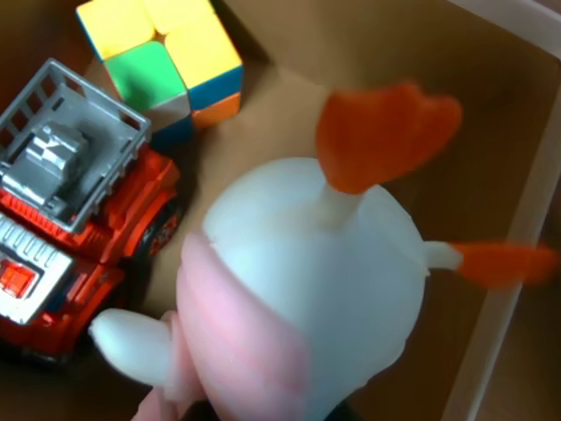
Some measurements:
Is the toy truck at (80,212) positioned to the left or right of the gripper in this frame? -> Left.
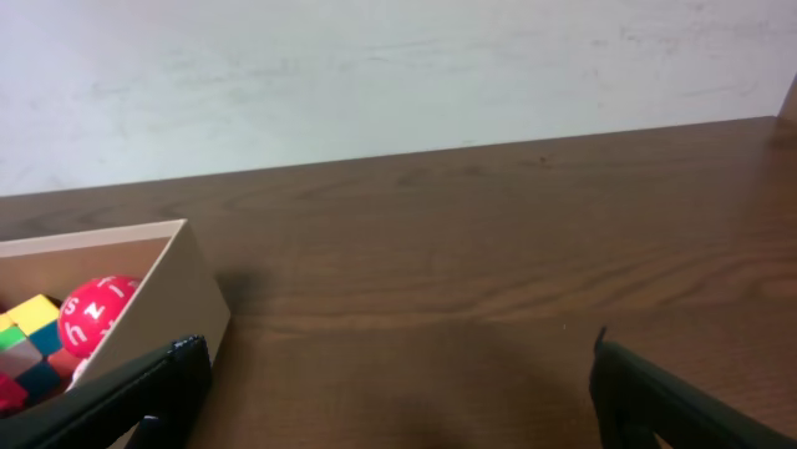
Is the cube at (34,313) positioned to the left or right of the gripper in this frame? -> Left.
